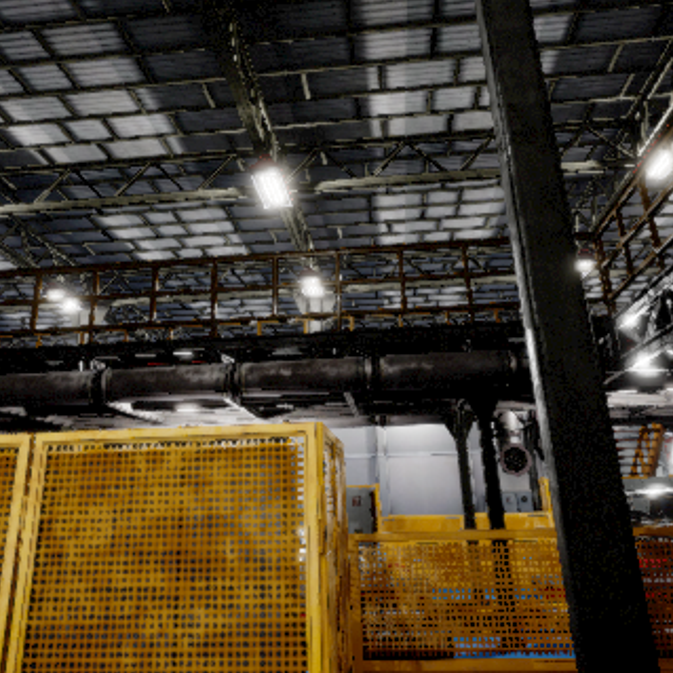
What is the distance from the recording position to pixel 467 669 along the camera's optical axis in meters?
6.21

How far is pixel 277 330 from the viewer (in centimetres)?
3106

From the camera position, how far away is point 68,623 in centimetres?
459

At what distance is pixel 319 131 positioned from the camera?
46.0 ft

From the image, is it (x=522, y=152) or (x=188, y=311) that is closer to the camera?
(x=522, y=152)

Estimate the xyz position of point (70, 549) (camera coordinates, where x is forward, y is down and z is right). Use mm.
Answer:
(4689, 1340, -1755)

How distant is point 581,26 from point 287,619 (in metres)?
10.5

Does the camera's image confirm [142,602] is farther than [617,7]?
No

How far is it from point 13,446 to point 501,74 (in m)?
5.01

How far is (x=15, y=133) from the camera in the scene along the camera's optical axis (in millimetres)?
13535

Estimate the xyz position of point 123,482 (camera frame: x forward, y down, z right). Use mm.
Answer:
(4755, 930, -1448)

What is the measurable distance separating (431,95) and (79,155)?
7.93 meters

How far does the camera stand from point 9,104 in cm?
1245

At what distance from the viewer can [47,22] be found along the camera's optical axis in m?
10.1

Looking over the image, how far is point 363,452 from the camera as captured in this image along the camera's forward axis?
35576mm

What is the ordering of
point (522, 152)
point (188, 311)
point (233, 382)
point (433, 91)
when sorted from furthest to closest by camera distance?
1. point (188, 311)
2. point (433, 91)
3. point (233, 382)
4. point (522, 152)

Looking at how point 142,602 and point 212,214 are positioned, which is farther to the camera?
point 212,214

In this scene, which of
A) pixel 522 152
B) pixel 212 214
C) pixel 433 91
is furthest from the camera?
pixel 212 214

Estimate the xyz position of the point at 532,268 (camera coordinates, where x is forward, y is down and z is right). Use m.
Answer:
(5.48, -0.59, 1.57)

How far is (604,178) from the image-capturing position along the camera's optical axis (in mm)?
16740

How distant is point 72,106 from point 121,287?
1185 cm

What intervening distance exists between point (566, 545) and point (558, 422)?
0.82 metres

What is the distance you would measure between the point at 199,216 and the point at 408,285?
7.07m
